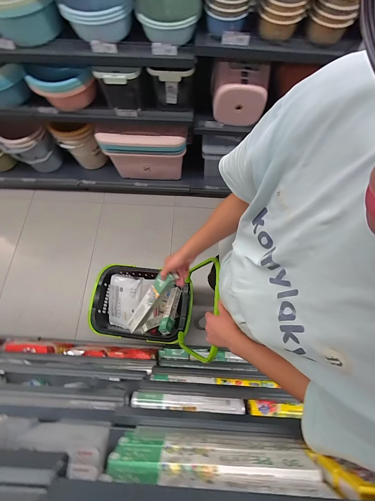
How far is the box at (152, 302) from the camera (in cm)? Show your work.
Endpoints: (174, 274), (129, 331)
Physical size ≈ 25.4 cm
Apparent size = sqrt((174 - 129)^2 + (331 - 274)^2) = 73 px
Focal length ≈ 220 px
Depth = focal length * physical size / apparent size = 220 * 25.4 / 73 = 76.5 cm
